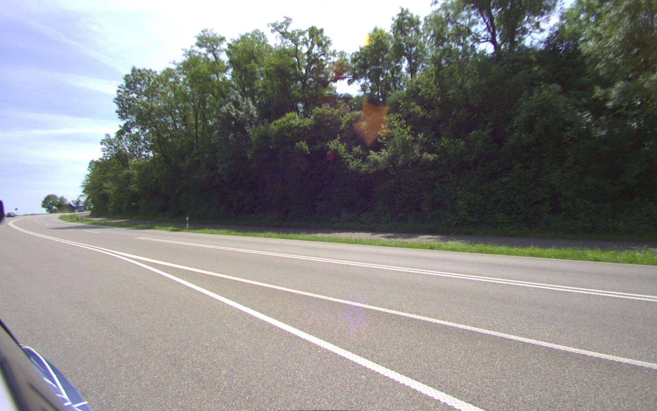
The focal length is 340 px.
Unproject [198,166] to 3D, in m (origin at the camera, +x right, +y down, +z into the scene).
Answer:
(-14.07, -4.13, 38.65)

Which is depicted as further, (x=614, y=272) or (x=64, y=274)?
(x=64, y=274)

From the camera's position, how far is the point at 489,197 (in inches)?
713

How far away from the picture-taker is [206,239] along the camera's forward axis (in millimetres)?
17978

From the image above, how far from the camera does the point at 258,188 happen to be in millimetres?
35121

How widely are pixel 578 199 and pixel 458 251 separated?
8851mm

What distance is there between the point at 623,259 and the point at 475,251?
3596mm

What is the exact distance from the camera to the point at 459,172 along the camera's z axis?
19.5 m

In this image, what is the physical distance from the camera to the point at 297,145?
81.6ft

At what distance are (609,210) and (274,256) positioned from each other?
15054mm

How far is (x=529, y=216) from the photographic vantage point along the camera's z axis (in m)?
17.0

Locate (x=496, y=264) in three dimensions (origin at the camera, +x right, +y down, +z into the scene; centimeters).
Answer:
(427, 145, 843)

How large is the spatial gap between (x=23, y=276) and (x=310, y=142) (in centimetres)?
2104

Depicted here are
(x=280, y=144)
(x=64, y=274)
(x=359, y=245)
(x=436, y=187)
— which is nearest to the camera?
(x=64, y=274)

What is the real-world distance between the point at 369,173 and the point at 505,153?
27.1 ft

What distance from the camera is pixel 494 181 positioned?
727 inches

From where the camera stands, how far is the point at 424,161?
68.7 ft

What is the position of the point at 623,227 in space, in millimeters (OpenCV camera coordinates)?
(12730, 958, 14474)

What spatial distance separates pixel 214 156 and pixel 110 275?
3207 cm

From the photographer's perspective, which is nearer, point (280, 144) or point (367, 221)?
point (367, 221)

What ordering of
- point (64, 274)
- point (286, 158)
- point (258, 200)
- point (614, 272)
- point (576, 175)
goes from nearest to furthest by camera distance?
point (614, 272) → point (64, 274) → point (576, 175) → point (286, 158) → point (258, 200)

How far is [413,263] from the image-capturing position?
899 cm

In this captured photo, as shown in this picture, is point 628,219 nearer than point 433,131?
Yes
